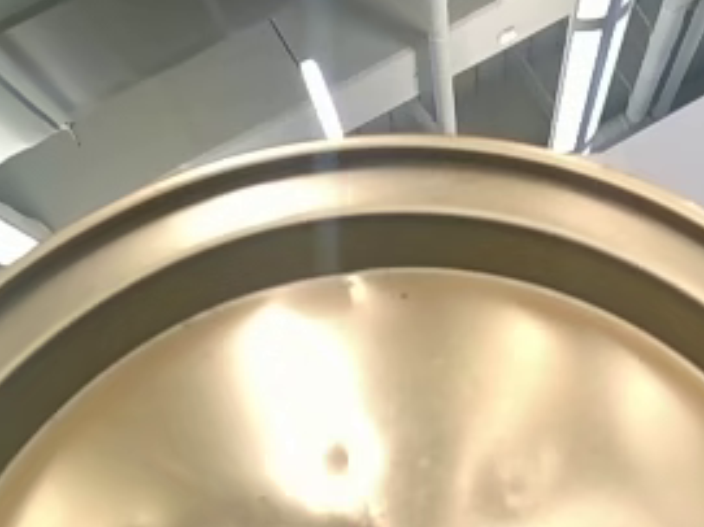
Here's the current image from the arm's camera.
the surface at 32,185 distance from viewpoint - 10.2 ft
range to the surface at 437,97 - 12.3 ft
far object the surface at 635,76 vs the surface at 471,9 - The surface at 635,76
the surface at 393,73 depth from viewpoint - 11.5 ft
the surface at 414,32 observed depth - 10.9 ft
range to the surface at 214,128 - 10.8 ft
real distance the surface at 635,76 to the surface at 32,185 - 7.9 ft
